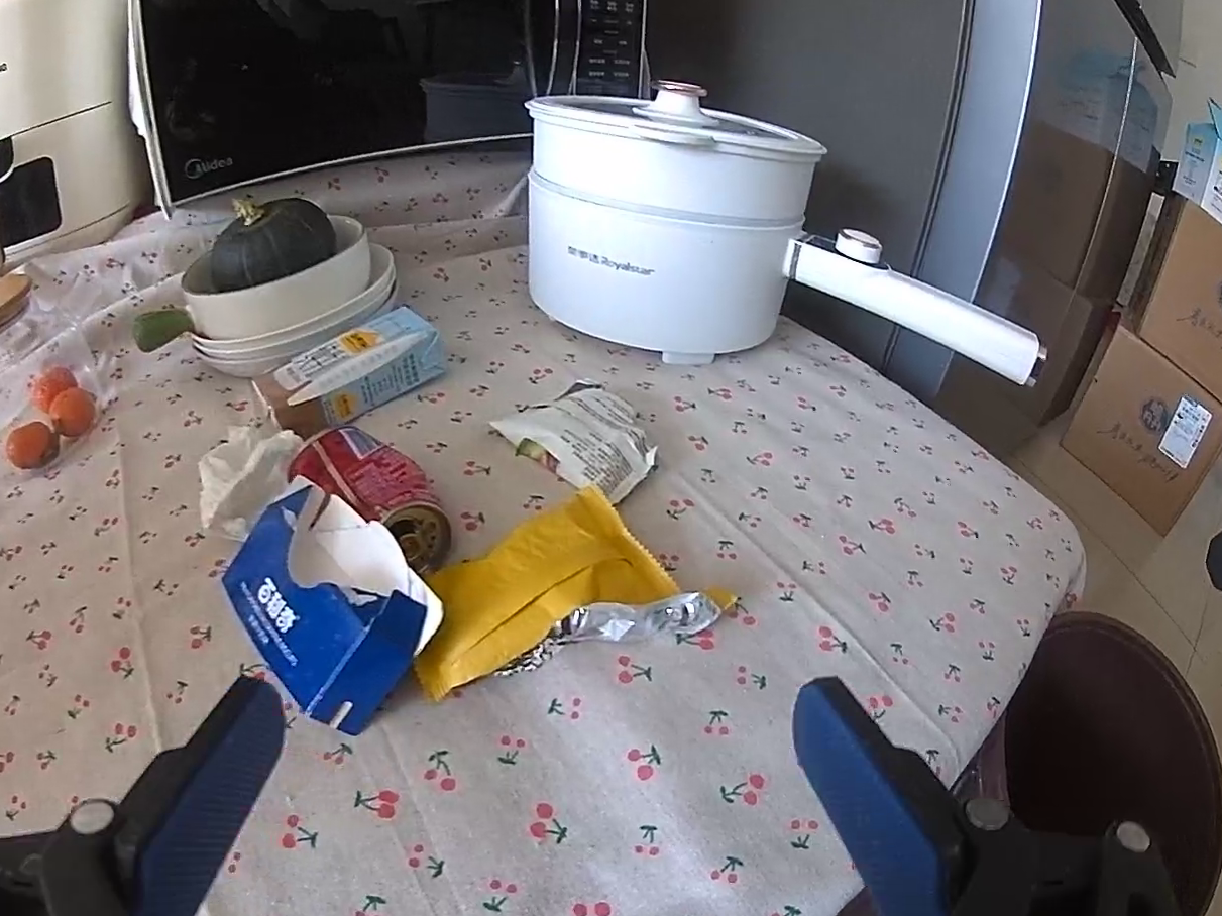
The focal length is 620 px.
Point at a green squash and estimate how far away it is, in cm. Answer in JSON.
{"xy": [272, 242], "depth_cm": 38.0}
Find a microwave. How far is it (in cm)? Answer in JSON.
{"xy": [380, 49], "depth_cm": 39.1}
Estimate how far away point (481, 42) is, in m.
0.422
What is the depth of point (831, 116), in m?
0.488
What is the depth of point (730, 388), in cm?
42.4
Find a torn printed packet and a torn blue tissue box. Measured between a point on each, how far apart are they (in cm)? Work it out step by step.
Torn printed packet: pixel (584, 446), depth ≈ 33.8 cm
Torn blue tissue box: pixel (330, 610), depth ≈ 23.2 cm
Gap in the image plane ≈ 13.1 cm
Depth gap = 33.8 − 23.2 = 10.6 cm
Distance = √(gap in the image plane² + depth gap²) = √(13.1² + 10.6²) = 16.9 cm
